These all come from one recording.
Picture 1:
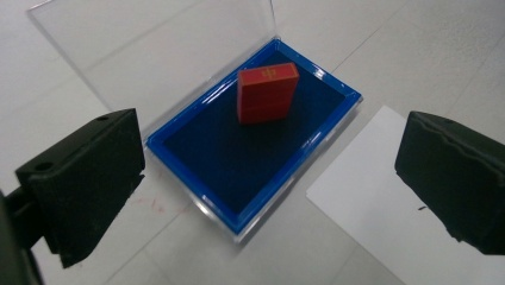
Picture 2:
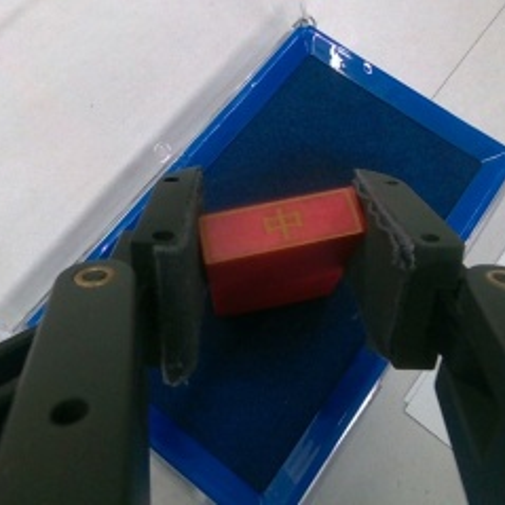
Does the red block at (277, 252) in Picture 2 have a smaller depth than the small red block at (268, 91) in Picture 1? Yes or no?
Yes
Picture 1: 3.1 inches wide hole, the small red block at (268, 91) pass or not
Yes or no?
Yes
